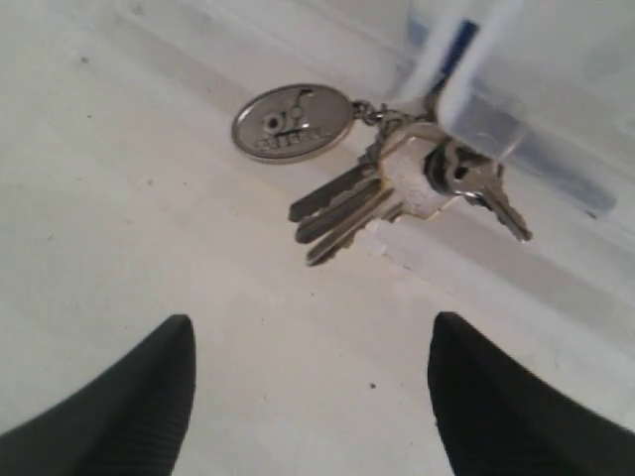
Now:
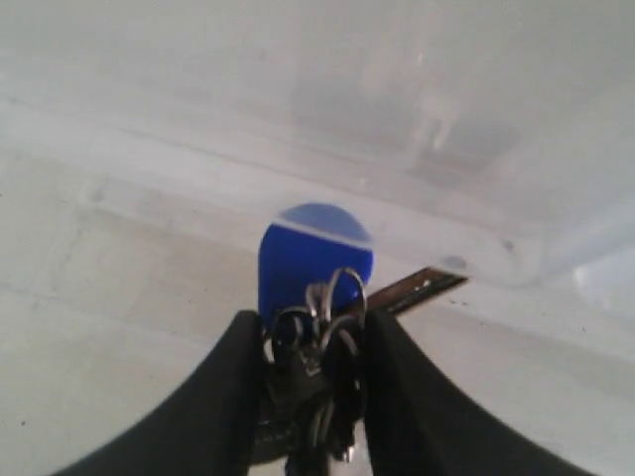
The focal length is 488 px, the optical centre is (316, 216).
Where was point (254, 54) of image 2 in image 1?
out of view
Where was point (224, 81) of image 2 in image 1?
out of view
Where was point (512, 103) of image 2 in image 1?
out of view
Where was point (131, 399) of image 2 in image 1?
[169, 146]
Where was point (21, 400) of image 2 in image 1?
[82, 133]
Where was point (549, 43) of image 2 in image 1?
out of view
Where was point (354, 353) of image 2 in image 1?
moved
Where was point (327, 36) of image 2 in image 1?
out of view
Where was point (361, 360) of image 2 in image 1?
on the gripper
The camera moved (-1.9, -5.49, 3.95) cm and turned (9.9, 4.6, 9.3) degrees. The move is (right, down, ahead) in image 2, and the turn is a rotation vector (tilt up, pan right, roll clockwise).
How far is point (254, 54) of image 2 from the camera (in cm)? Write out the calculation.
Match in image 1: out of view, so can't triangulate
Depth ≈ 25.3 cm
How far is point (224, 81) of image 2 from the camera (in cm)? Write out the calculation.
Match in image 1: out of view, so can't triangulate
Depth ≈ 25.0 cm
